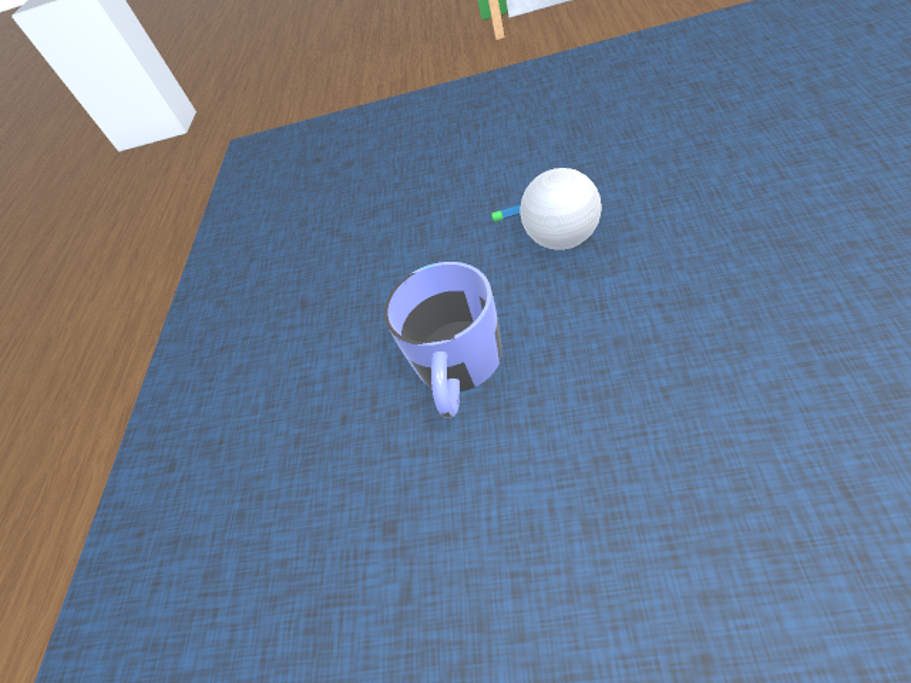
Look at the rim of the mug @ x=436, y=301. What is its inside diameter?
7 centimeters
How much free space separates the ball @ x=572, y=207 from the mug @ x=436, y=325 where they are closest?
7 centimeters
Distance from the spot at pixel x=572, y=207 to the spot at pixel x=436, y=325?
14 centimeters
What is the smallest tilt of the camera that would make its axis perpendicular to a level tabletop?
41°
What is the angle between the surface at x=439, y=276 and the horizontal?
88°
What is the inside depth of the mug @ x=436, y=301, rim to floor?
6 centimeters
